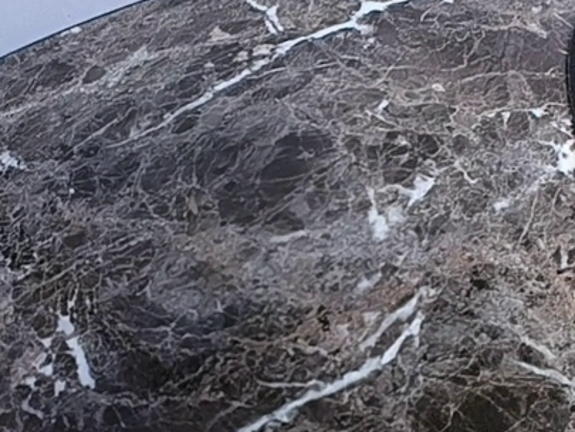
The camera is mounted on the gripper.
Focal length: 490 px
From where this photo was taken, how far away is pixel [0, 93]? Tell me briefly.
In camera coordinates, pixel [0, 93] has a depth of 12 inches.
Camera distance of pixel [200, 76]? Use a full sentence.
From the viewpoint of this photo, pixel [200, 76] is 11 inches away.
How far off is pixel [550, 192] from whoever took this picture? Tell me briefly.
The camera depth at pixel [550, 192] is 9 inches.
